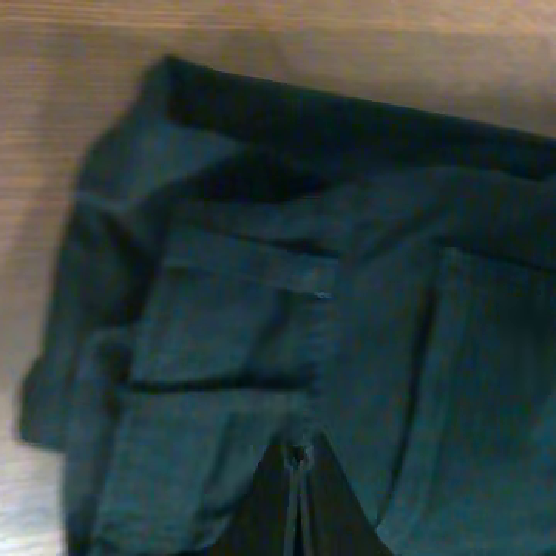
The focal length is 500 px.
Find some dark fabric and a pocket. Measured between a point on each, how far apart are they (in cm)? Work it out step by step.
Dark fabric: at (428, 286), depth ≈ 24.8 cm
Pocket: at (232, 346), depth ≈ 23.6 cm
Difference across the image ≈ 9.9 cm
Depth difference = 24.8 - 23.6 = 1.2 cm
Distance = √(difference across the image² + depth difference²) = √(9.9² + 1.2²) = 10.0 cm
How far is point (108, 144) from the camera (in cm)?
23.4
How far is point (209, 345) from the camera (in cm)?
23.4
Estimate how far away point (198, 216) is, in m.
0.231
